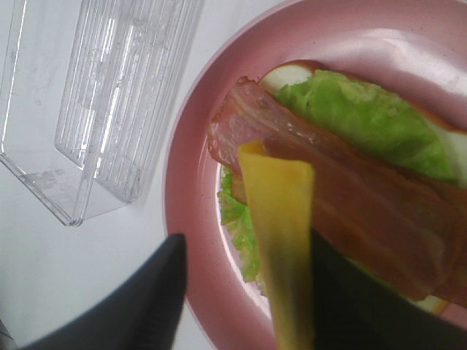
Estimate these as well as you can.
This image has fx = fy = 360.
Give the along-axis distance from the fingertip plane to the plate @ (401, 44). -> 7.0 cm
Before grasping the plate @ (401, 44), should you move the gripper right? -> yep
